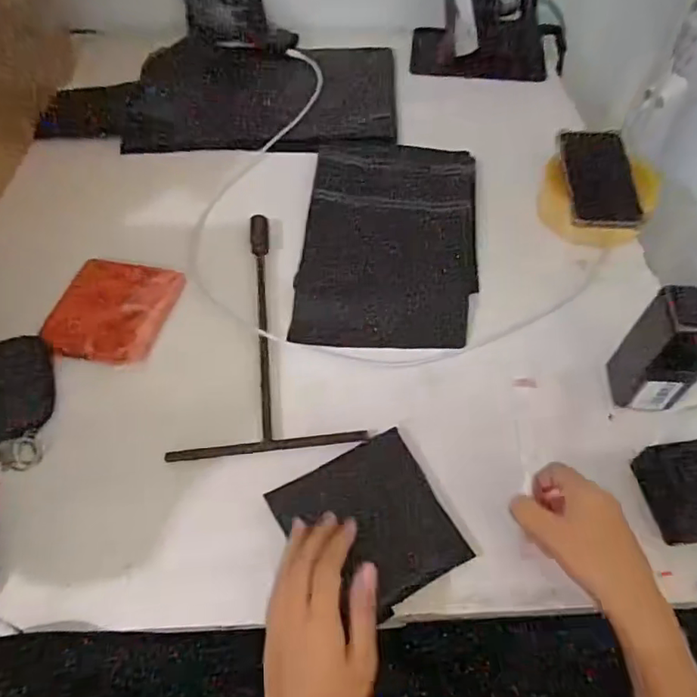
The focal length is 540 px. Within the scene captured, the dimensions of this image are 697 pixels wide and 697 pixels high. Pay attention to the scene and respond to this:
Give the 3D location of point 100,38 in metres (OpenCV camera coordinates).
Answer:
(-0.410, -0.514, 0.886)

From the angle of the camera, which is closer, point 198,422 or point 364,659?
point 364,659

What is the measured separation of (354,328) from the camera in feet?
1.910

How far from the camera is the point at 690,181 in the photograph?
0.805 meters

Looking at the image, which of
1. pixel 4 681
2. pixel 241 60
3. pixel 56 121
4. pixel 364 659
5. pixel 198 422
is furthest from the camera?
pixel 241 60

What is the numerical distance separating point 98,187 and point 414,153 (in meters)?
0.411

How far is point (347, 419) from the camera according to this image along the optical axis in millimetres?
519

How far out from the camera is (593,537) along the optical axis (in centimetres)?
39.3

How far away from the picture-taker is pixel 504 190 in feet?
2.207

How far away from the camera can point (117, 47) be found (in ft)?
2.900

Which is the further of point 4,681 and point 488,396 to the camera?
point 488,396

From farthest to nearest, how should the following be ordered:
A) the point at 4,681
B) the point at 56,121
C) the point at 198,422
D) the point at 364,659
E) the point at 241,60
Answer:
the point at 241,60 → the point at 56,121 → the point at 198,422 → the point at 4,681 → the point at 364,659

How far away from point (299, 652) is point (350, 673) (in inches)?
1.37

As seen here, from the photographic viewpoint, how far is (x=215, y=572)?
1.518ft

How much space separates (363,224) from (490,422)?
28.1 cm

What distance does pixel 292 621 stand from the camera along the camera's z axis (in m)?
0.365

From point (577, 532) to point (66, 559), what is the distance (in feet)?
1.319

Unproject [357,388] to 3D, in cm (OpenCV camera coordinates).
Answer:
(0.9, 3.9, 54.2)

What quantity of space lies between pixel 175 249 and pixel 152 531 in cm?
32.6

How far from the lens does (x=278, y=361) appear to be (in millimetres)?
552

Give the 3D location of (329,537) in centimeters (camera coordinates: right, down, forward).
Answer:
(-1.4, 13.7, 39.9)

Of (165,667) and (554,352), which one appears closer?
(165,667)

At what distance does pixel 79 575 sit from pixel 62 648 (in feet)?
0.170
